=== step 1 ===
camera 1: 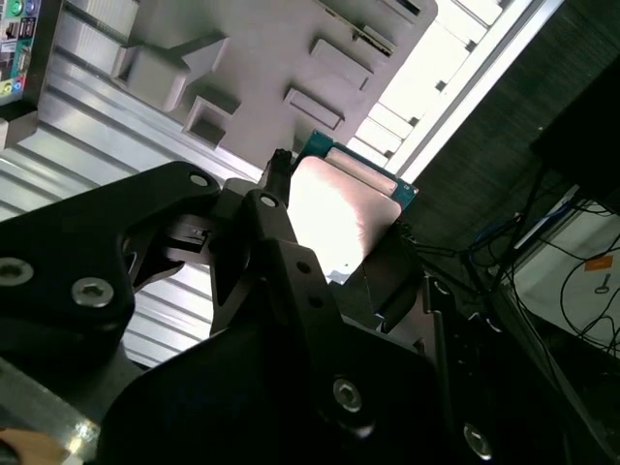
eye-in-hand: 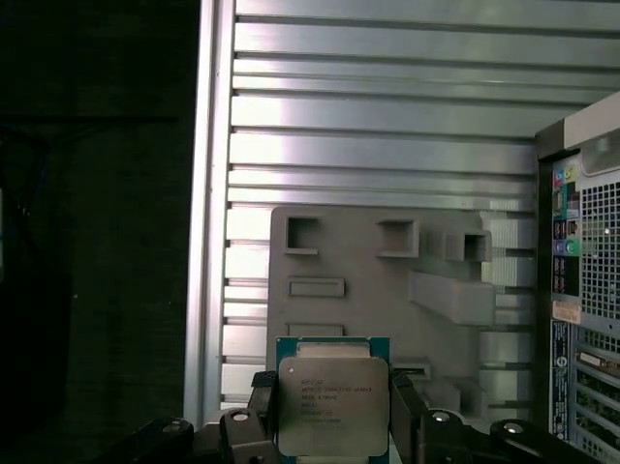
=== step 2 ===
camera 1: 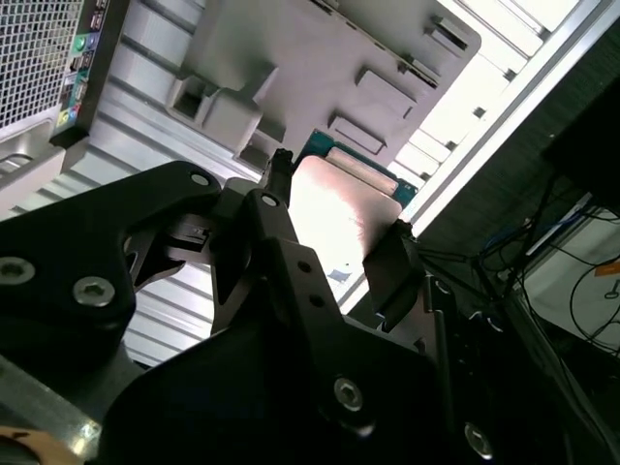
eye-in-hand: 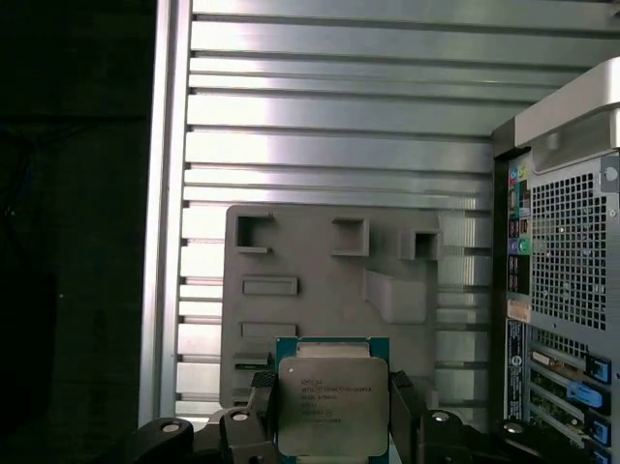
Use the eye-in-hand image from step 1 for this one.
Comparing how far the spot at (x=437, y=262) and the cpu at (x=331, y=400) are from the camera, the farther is the spot at (x=437, y=262).
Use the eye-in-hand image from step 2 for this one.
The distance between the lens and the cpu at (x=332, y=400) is 14.7 centimeters.
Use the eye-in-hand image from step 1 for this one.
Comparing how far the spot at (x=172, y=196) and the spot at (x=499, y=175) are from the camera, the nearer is the spot at (x=499, y=175).
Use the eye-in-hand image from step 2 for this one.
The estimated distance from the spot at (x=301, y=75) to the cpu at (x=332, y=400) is 35.0 centimeters.
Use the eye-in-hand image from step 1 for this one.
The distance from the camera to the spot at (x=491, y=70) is 40.8 centimeters.
